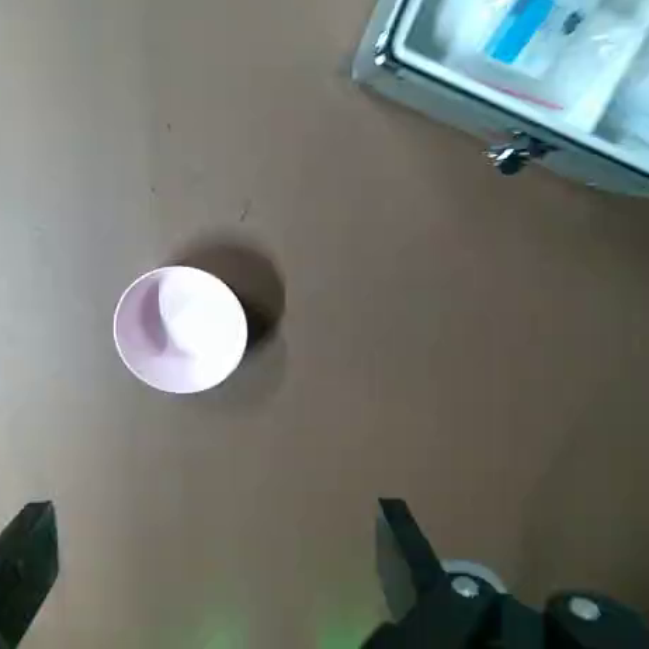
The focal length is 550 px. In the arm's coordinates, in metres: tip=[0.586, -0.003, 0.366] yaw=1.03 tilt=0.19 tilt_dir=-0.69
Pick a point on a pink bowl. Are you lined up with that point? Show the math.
Pink bowl: pixel (181, 328)
Where the gripper would land: (253, 256)
Error right in the image ≈ -0.070 m
Error up in the image ≈ -0.070 m
Image right, in the arm's axes = (cos(yaw), sin(yaw)) = (cos(1.03), sin(1.03)) = (0.515, 0.857)
Image up, in the arm's axes = (-sin(yaw), cos(yaw)) = (-0.857, 0.515)
Move = error right × image right + error up × image up = -0.070 × (0.515, 0.857) + (-0.070) × (-0.857, 0.515) = (0.024, -0.096) m
Target = tip + move = (0.586, -0.003) + (0.024, -0.096) = (0.610, -0.099) m
Distance to move = √(0.024² + (-0.096)²) = 0.099 m
Lined up (within 0.02 m)? 0.099 ≥ 0.02, so no
